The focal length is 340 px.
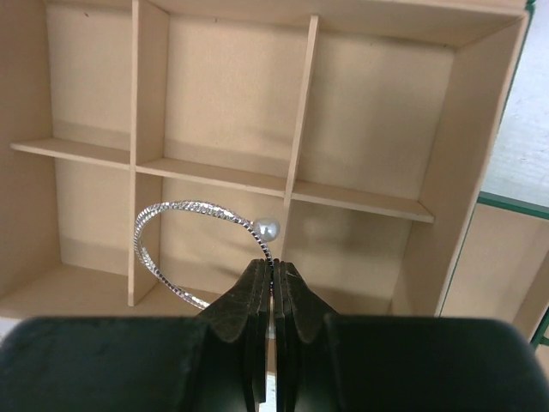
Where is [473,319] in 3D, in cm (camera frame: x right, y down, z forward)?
(2.0, 1.1, 3.3)

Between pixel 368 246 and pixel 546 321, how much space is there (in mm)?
100

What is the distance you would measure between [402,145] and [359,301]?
0.320 ft

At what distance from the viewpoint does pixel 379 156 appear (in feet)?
0.592

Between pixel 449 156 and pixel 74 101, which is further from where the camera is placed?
pixel 74 101

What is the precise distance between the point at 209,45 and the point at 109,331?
0.173m

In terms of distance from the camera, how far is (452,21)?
12.2 centimetres

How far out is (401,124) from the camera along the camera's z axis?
6.85 inches

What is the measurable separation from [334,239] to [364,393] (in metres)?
0.173

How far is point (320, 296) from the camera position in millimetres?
211

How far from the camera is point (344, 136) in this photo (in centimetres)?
18.0

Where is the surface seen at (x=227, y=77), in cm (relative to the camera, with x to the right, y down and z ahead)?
(-2.4, -6.8, 17.9)

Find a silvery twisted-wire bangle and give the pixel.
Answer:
(184, 206)

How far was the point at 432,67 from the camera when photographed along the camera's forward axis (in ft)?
0.539

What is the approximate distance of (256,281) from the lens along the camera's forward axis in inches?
4.02

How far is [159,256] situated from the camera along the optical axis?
0.706 feet

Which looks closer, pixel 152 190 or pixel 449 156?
pixel 449 156

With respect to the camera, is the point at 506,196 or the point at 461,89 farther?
the point at 506,196
